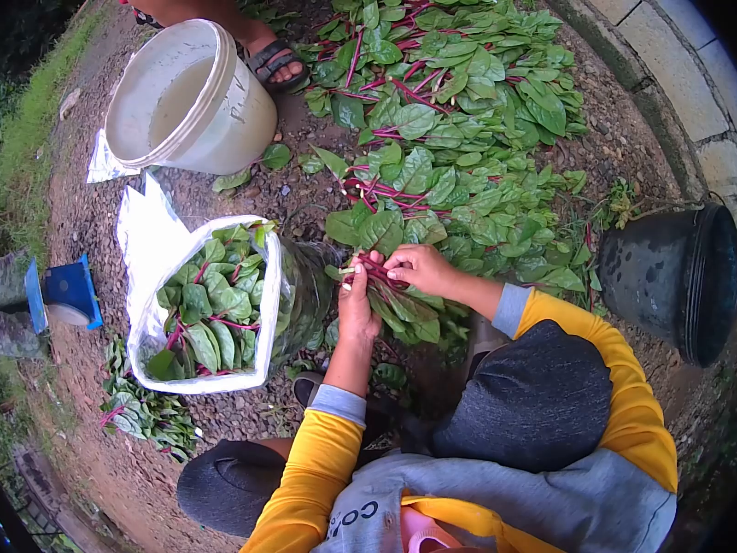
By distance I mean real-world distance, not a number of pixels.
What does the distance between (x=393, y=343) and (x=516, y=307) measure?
31.8cm

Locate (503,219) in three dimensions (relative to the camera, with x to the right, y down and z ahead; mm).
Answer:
(264, -110, 500)

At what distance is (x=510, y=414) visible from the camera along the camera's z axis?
0.18 m

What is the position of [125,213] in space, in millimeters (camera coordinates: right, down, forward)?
(-734, -195, 608)

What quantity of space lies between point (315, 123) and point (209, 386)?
579 mm

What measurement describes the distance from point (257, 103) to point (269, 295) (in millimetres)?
396

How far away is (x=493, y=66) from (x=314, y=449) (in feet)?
2.32

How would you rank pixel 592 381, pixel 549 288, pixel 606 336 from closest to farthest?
pixel 592 381 → pixel 606 336 → pixel 549 288

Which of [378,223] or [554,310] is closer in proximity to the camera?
[554,310]

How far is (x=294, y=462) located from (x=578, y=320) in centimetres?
40.7

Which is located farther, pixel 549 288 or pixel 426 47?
pixel 549 288

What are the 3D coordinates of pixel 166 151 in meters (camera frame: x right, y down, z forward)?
(-0.304, -0.191, 0.318)

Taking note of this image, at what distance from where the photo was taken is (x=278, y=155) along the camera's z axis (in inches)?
22.92

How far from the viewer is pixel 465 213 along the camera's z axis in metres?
0.49

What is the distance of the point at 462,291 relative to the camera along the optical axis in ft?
1.29

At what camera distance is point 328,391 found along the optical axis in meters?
0.37

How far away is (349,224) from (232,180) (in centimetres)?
30.3

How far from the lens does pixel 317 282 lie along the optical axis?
50.5cm

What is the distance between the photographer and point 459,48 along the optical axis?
0.42 meters

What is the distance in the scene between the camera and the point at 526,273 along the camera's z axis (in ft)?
1.82

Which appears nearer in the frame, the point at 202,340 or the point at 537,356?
the point at 537,356

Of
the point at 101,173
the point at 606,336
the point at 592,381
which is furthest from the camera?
the point at 101,173

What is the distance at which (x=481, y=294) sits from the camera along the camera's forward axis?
1.268 feet
